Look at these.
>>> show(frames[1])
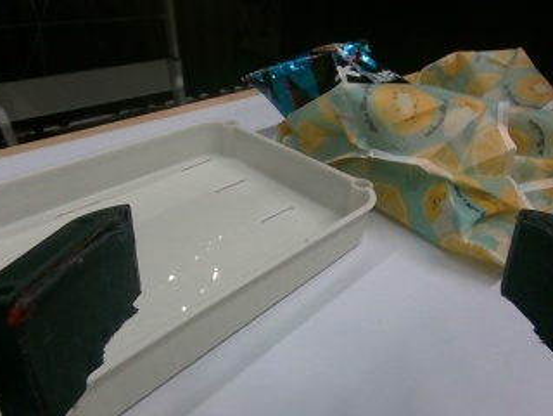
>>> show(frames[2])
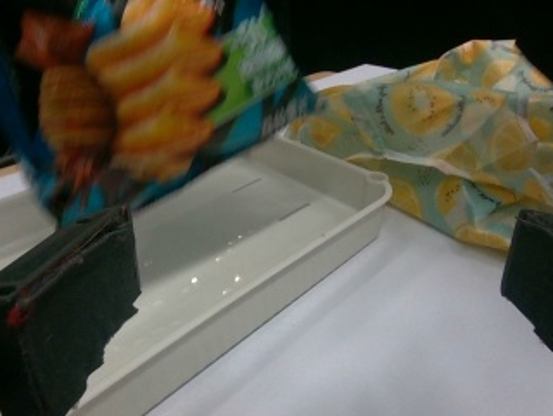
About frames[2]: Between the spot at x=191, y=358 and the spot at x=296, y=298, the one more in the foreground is the spot at x=191, y=358.
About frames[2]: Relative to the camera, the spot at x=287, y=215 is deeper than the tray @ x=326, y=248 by 76 millimetres.
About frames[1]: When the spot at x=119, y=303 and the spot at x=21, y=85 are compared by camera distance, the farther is the spot at x=21, y=85.
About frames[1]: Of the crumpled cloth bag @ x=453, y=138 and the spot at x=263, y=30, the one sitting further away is the spot at x=263, y=30.
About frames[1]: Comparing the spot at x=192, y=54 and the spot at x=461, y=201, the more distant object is the spot at x=192, y=54.
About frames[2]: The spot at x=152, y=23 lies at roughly 196 millimetres from the camera.
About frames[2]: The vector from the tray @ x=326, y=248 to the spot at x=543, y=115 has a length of 210 millimetres.
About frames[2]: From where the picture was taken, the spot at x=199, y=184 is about 363 millimetres away.
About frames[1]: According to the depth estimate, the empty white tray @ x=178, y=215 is 310 millimetres from the camera.
